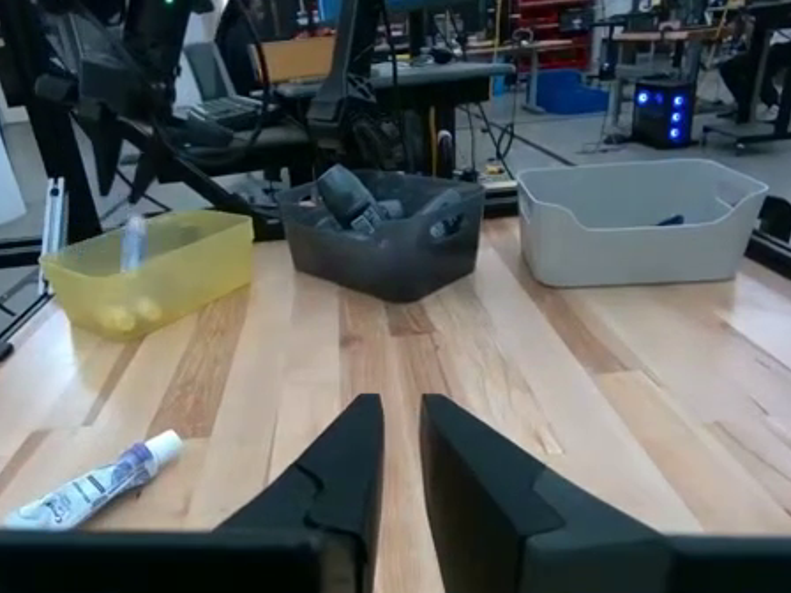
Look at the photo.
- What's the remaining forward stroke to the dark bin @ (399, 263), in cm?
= 40.3
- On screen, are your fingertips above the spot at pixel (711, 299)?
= no
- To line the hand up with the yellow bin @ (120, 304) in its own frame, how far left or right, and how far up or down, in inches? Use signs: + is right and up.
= (-8.3, -4.3)
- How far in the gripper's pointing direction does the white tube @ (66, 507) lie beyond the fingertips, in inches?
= 6.3
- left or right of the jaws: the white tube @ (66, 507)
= left
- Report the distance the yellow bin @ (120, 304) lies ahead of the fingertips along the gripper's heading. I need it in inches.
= 15.1
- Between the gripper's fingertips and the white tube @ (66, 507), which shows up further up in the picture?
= the gripper's fingertips
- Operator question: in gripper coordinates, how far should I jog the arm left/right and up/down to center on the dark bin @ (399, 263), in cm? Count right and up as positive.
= (3.6, -7.8)
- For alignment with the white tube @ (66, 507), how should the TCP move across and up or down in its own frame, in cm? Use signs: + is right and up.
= (-16.4, -15.0)
